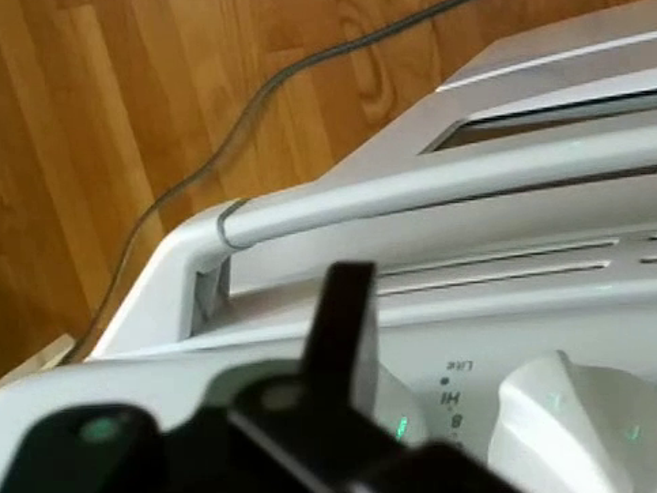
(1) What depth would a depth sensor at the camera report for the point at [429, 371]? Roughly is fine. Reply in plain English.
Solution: From the lens, the point at [429, 371] is about 0.32 m away.
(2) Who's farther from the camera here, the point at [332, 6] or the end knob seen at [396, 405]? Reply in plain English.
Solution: Of the two, the point at [332, 6] and the end knob seen at [396, 405], the farther is the point at [332, 6].
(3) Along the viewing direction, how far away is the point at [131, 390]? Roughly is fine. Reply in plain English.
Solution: The camera is separated from the point at [131, 390] by 0.37 m.
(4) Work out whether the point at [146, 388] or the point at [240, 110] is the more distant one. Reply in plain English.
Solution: Depth comparison of the point at [146, 388] and the point at [240, 110]: the farther is the point at [240, 110].
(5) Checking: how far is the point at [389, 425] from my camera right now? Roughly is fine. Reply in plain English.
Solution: The point at [389, 425] sits 0.28 m from the camera.
